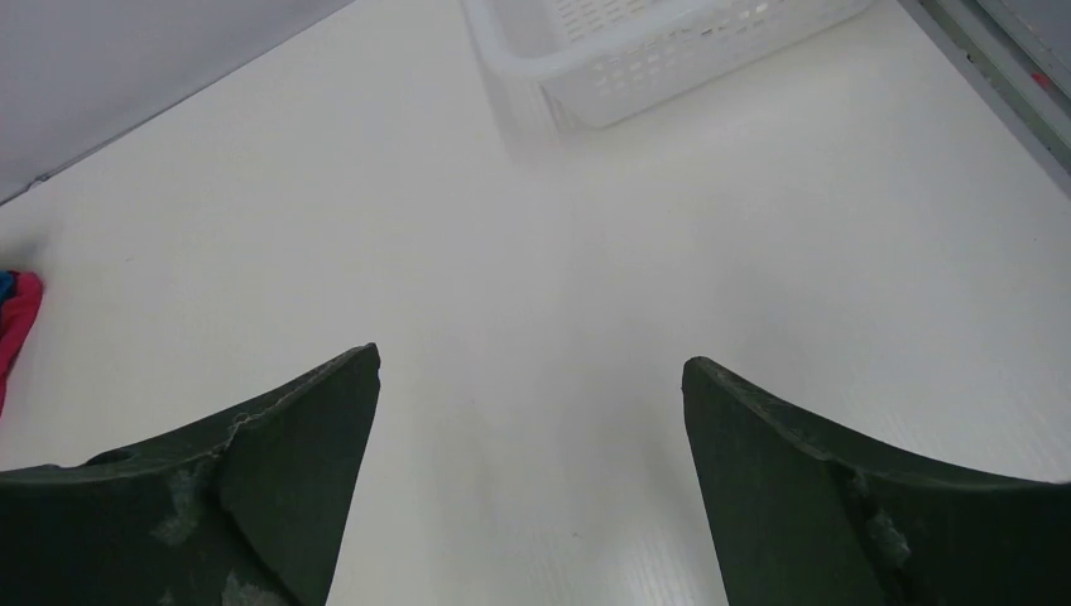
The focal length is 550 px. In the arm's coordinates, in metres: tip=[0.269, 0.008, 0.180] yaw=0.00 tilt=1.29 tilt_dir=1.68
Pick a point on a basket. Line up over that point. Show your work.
Basket: pixel (589, 59)
Where the gripper would land: (646, 447)
Error right in the picture ~ 0.002 m
Error up in the picture ~ 0.182 m
Picture right, in the arm's axes = (cos(yaw), sin(yaw)) = (cos(0.00), sin(0.00)) = (1.000, 0.000)
Picture up, in the arm's axes = (-sin(yaw), cos(yaw)) = (0.000, 1.000)
Move = error right * picture right + error up * picture up = 0.002 * (1.000, 0.000) + 0.182 * (0.000, 1.000) = (0.002, 0.182) m
Target = tip + move = (0.269, 0.008) + (0.002, 0.182) = (0.271, 0.190) m
Distance to move = sqrt(0.002**2 + 0.182**2) = 0.182 m
Lined up already (within 0.02 m)? 0.182 >= 0.02, so no
